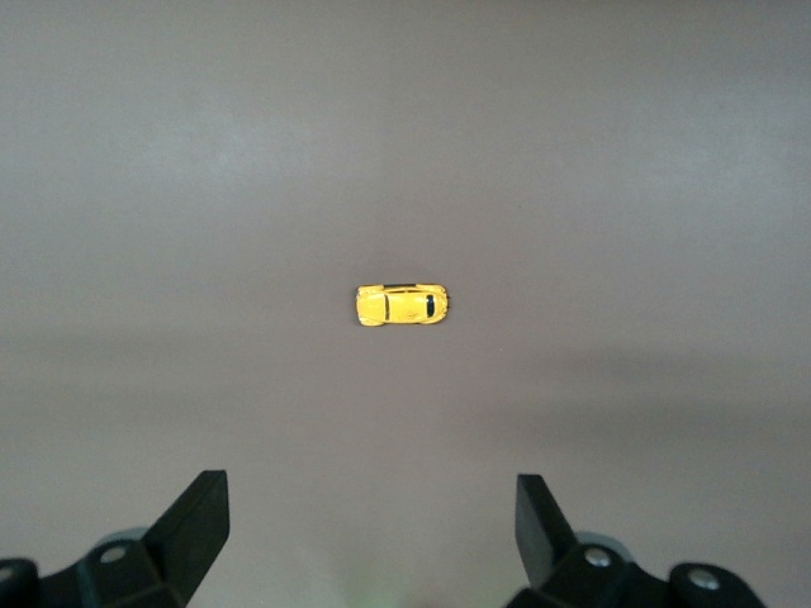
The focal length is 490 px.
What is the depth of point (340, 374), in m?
0.611
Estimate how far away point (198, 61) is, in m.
0.558
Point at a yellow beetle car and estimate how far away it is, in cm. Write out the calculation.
Location: (412, 303)
Opposite edges: (356, 306), (447, 302)
Apparent span = √((447 − 356)² + (306 − 302)²) = 91 px
Physical span ≈ 10.6 cm
Distance from the camera = focal length × physical span / apparent span = 490 × 10.6 / 91 = 57.1 cm
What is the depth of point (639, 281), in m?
0.573
